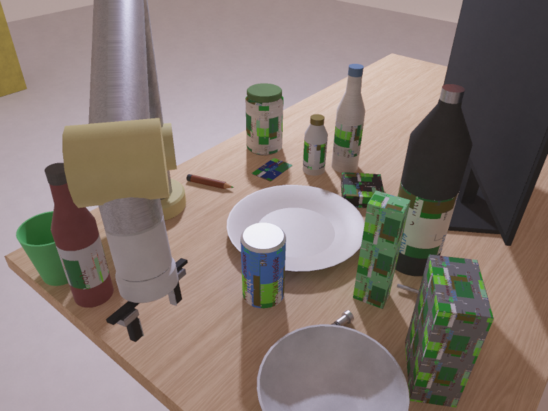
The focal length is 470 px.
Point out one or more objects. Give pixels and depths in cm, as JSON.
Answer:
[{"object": "monitor", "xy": [501, 110], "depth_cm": 74.7}, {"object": "bottle", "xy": [433, 179], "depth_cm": 68.1}, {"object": "plate", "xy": [305, 223], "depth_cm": 89.6}, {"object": "box", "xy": [380, 248], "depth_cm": 67.1}]

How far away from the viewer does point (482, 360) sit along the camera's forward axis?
0.66m

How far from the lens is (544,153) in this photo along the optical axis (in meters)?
0.60

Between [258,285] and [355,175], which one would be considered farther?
[355,175]

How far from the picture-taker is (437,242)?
75.4cm

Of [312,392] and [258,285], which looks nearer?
[312,392]

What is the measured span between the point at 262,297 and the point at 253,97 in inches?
19.41

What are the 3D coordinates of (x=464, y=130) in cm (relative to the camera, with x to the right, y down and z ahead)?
(26.4, -10.4, 65.7)

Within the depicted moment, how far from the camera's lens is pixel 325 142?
1.00 meters

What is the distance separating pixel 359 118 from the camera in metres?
0.98

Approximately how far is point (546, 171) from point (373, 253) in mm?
626

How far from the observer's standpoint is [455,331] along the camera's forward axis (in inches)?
20.51

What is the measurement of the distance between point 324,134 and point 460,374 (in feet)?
1.86

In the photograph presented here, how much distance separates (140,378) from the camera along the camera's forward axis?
0.64 m

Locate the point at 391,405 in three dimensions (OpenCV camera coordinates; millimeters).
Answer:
(143, 243, 576)

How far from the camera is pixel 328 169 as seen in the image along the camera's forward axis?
3.489 ft

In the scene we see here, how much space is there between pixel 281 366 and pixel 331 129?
74.3 cm

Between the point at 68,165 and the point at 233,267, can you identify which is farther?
the point at 233,267
